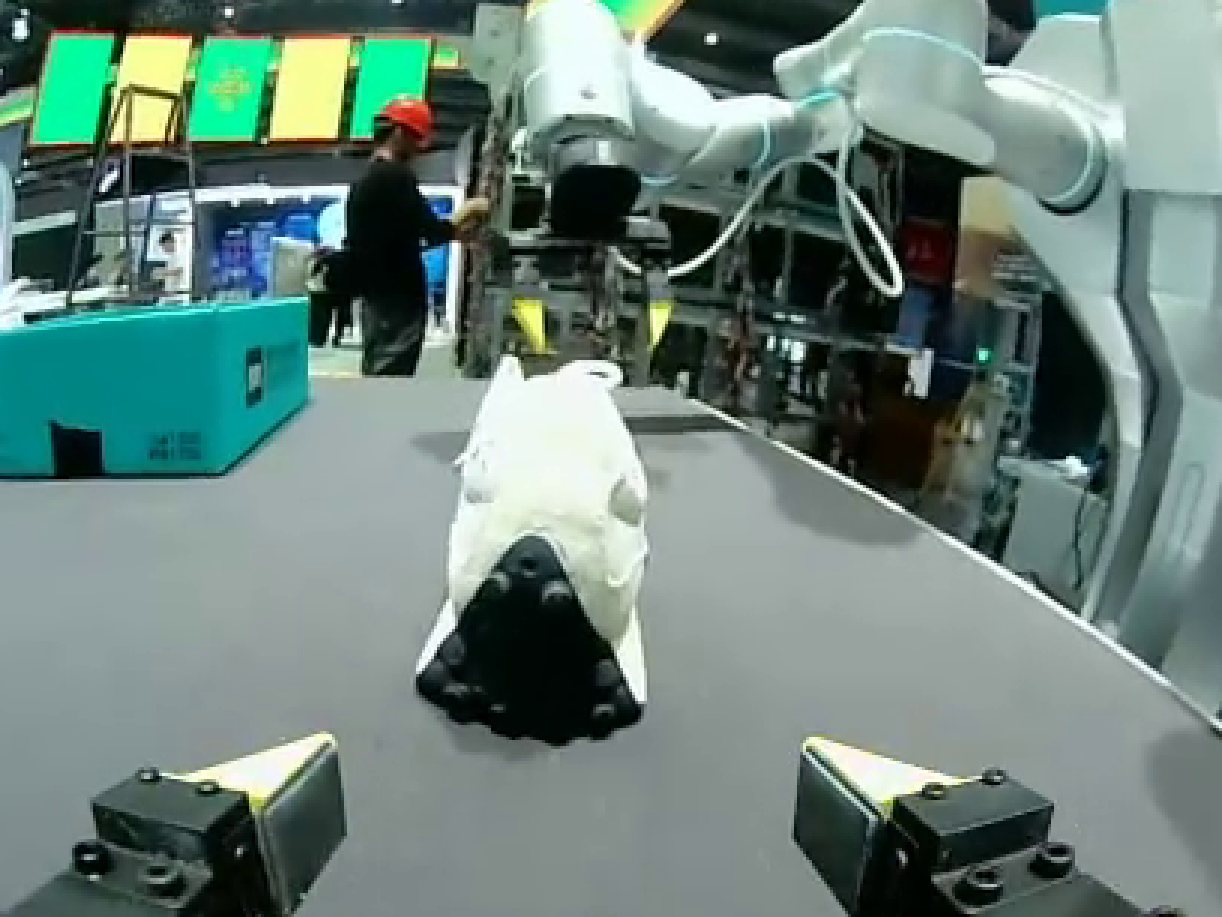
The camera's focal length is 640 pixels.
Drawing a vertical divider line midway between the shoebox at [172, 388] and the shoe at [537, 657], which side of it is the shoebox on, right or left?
left
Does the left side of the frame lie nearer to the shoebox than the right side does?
yes
